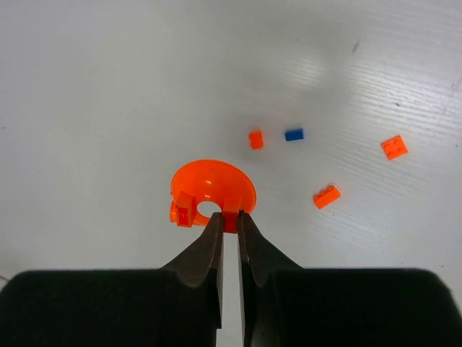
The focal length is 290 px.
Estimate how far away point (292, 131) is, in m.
0.255
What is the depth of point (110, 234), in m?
0.373
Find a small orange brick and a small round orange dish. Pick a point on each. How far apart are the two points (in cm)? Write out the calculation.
Small orange brick: at (393, 147), depth ≈ 23.6 cm
Small round orange dish: at (206, 180), depth ≈ 14.2 cm
Offset in the image plane ≈ 14.9 cm
Depth offset = 23.6 − 14.2 = 9.4 cm
Total distance = √(offset in the image plane² + depth offset²) = √(14.9² + 9.4²) = 17.6 cm
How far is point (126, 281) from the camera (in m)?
0.033
